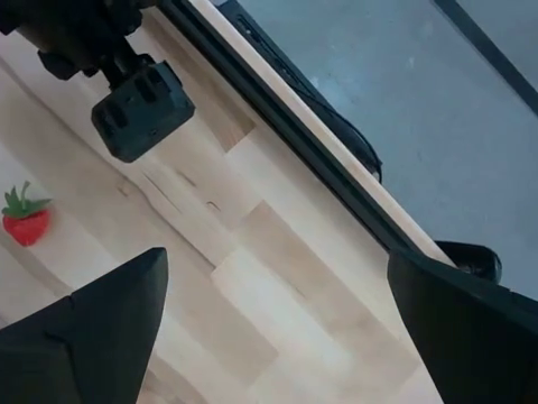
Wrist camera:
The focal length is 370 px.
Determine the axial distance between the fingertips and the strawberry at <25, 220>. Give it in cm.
around 16.5 cm
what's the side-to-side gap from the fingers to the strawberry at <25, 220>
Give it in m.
0.190 m left
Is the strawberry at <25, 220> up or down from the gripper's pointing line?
down
